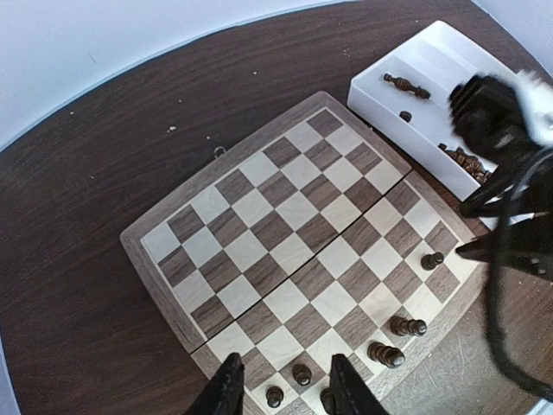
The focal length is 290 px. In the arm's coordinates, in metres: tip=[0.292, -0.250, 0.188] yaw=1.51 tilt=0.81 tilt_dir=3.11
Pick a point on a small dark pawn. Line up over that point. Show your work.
Small dark pawn: pixel (430, 261)
Going straight down, the gripper lands at: (291, 344)
Gap right in the picture ≈ 0.130 m
Gap up in the picture ≈ 0.069 m
Picture right, in the arm's axes = (cos(yaw), sin(yaw)) = (cos(1.51), sin(1.51)) = (0.061, 0.998)
Picture up, in the arm's axes = (-sin(yaw), cos(yaw)) = (-0.998, 0.061)
Move = gap right × picture right + gap up × picture up = 0.130 × (0.061, 0.998) + 0.069 × (-0.998, 0.061) = (-0.061, 0.134) m
New position = tip + move = (0.292, -0.250) + (-0.061, 0.134) = (0.231, -0.116) m
Length of the move = √((-0.061)² + 0.134²) = 0.147 m
Already lined up (within 0.02 m)? 0.147 ≥ 0.02, so no
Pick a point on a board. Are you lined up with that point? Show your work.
Board: pixel (279, 259)
Going straight down, the gripper lands at: (291, 344)
Gap right in the picture ≈ -0.011 m
Gap up in the picture ≈ 0.075 m
Picture right, in the arm's axes = (cos(yaw), sin(yaw)) = (cos(1.51), sin(1.51)) = (0.061, 0.998)
Picture up, in the arm's axes = (-sin(yaw), cos(yaw)) = (-0.998, 0.061)
Move = gap right × picture right + gap up × picture up = -0.011 × (0.061, 0.998) + 0.075 × (-0.998, 0.061) = (-0.076, -0.006) m
New position = tip + move = (0.292, -0.250) + (-0.076, -0.006) = (0.216, -0.256) m
Length of the move = √((-0.076)² + (-0.006)²) = 0.076 m
Lined up (within 0.02 m)? 0.076 ≥ 0.02, so no
